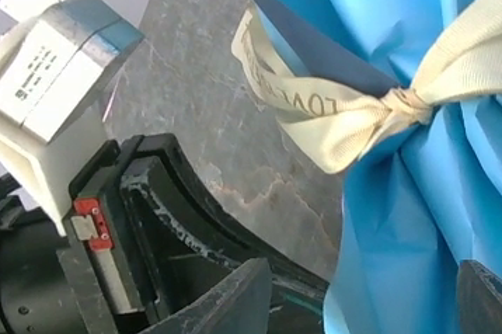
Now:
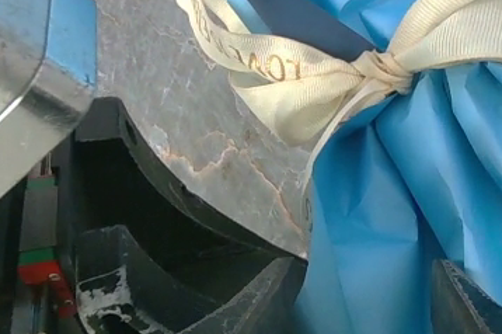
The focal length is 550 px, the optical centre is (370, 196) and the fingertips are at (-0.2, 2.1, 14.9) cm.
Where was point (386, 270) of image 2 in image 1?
[408, 273]
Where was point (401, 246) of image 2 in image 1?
[422, 253]
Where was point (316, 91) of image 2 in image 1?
[350, 124]
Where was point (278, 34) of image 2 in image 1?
[318, 76]
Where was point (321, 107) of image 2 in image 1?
[355, 137]
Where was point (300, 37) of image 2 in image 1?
[337, 78]
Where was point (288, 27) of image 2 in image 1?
[326, 70]
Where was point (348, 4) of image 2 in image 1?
[377, 50]
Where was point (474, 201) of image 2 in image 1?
[484, 214]
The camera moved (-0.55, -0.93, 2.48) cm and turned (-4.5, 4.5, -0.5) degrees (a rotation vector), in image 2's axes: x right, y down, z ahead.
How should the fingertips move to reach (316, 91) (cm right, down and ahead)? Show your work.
Same point in image 1: (350, 124)
Lens distortion: small
Corrected for the turn = (350, 124) rotated by (4.5, -4.5, 0.5) degrees = (307, 79)
Shift in y = 79 - 91 = -12 px
Pixels from centre = 79 - 196 = -117 px
Depth = (focal length · move down - pixels from centre · move ahead) / shift = (550 · (-0.93) - (-117) · 2.48) / (-12) = (-511.5 - (-290.16)) / (-12) = -221.34 / (-12) = 18.4 cm
Right of the camera = (x - centre x) · depth / focal length = (316 - 370) · 18.4 / 550 = -1.8 cm
Down from the camera = (y - centre y) · depth / focal length = (91 - 196) · 18.4 / 550 = -3.5 cm
Offset = (right, down, depth) - fingertips = (-1.8, -3.5, 18.4) - (-0.2, 2.1, 14.9) = (-1.6, -5.6, 3.5) cm
If I closed now, would that point be between the fingertips? no
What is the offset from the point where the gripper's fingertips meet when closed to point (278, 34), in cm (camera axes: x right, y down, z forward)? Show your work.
Same point in image 1: (318, 76)
Lens distortion: small
Corrected for the turn = (318, 76) rotated by (4.5, -4.5, 0.5) degrees = (274, 28)
Shift in y = 28 - 34 = -6 px, too small to triangulate
Depth ≈ 18.5 cm
Right of the camera = (x - centre x) · depth / focal length = (278 - 370) · 18.5 / 550 = -3.1 cm
Down from the camera = (y - centre y) · depth / focal length = (34 - 196) · 18.5 / 550 = -5.4 cm
Offset = (right, down, depth) - fingertips = (-3.1, -5.4, 18.5) - (-0.2, 2.1, 14.9) = (-2.9, -7.5, 3.6) cm
If I closed now, would that point be between the fingertips? no
